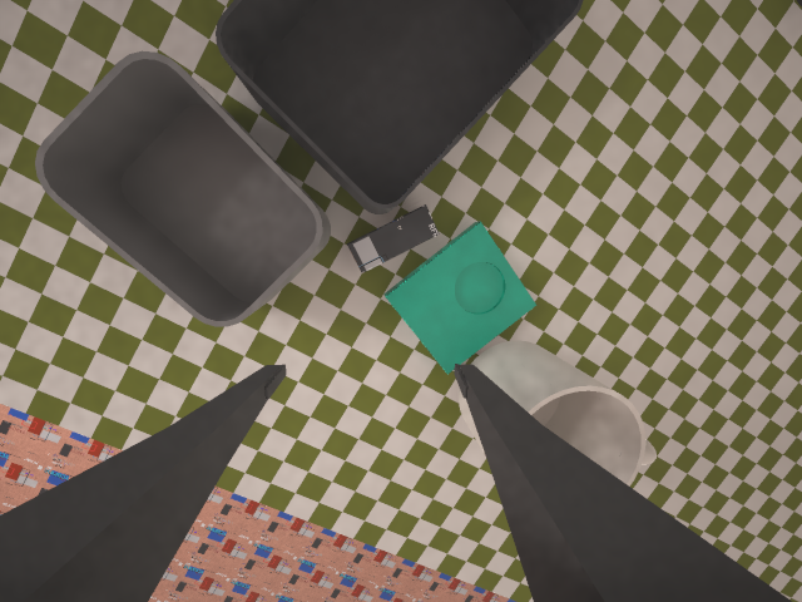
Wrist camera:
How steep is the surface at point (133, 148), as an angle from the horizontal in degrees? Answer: 90 degrees
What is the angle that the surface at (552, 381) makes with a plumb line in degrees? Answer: 0 degrees
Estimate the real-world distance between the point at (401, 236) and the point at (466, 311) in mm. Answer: 72 mm
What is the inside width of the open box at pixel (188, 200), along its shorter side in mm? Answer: 80 mm
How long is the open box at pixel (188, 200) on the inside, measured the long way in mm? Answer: 111 mm
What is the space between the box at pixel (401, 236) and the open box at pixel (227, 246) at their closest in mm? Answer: 13 mm
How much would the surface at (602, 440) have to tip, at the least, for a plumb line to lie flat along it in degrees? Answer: 0 degrees
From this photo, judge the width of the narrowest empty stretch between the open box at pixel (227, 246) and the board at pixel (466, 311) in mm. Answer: 53 mm
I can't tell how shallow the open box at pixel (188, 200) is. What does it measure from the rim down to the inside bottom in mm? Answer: 51 mm
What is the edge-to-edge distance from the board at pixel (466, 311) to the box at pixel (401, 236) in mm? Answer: 11 mm
